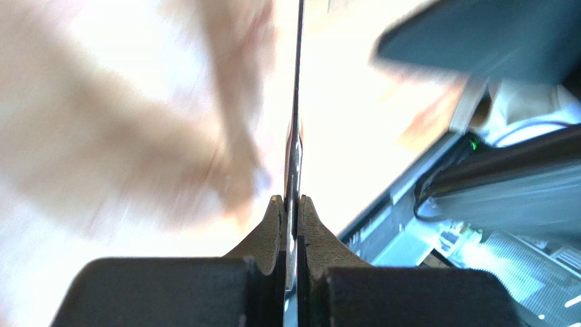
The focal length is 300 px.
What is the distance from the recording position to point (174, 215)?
126 millimetres

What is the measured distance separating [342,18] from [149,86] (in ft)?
0.29

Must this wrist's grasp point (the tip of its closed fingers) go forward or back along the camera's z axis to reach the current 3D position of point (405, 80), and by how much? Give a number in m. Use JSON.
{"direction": "forward", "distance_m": 0.055}

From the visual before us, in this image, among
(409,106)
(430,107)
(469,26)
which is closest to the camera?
(469,26)

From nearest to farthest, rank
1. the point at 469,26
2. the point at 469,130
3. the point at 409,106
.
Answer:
the point at 469,26 < the point at 409,106 < the point at 469,130

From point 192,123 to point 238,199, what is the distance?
5.3 cm

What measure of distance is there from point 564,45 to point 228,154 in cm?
13.3

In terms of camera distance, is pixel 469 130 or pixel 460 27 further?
pixel 469 130

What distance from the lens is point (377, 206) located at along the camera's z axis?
32.4 centimetres

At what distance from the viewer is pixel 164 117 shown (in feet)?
0.33

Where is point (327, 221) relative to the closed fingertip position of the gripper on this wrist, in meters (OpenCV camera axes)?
(0.028, 0.026, 0.092)

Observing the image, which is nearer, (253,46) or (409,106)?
(253,46)

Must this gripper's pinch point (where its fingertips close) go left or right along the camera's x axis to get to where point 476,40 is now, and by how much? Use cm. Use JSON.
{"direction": "right", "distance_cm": 6.3}

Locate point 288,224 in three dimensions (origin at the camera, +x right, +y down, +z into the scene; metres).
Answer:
(-0.002, 0.020, 0.105)

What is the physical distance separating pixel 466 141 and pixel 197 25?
38.3cm

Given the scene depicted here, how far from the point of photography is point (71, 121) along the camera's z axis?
0.08 metres

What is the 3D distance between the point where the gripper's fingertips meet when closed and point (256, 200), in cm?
2.3

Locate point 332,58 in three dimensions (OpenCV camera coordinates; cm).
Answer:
(1.8, -5.2, 14.2)

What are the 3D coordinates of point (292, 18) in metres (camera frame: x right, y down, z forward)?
(-0.001, -0.057, 0.114)

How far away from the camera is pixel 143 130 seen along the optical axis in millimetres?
98

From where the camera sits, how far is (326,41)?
5.25 inches

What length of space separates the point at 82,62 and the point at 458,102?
0.33m

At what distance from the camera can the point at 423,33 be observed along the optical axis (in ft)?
0.32

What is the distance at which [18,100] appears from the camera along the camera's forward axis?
0.07 m

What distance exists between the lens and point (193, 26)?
0.09 m
